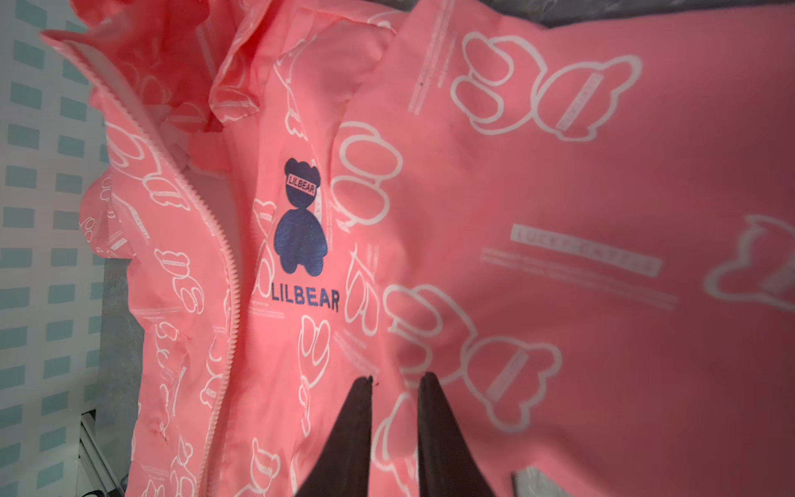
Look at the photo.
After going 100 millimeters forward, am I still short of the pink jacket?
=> No.
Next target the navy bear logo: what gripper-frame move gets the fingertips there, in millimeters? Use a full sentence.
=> Getting the fingertips onto the navy bear logo requires moving 60 millimeters left, 10 millimeters up and 96 millimeters forward.
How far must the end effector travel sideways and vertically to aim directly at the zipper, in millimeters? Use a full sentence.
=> The planar move that aligns the end effector with the zipper is 176 millimeters left and 106 millimeters up.
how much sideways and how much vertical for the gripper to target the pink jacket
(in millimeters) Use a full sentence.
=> Centering the claw on the pink jacket means moving it 33 millimeters right and 54 millimeters up.
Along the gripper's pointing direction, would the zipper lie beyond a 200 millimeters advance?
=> No.
